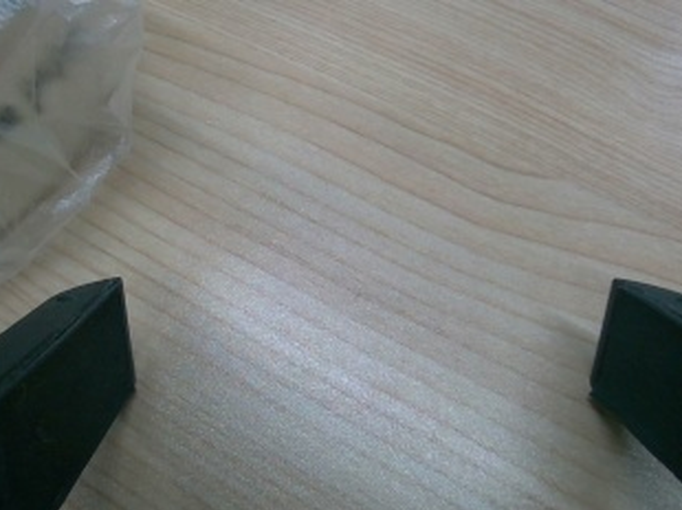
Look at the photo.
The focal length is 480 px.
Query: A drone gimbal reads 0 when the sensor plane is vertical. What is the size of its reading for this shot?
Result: 64 degrees
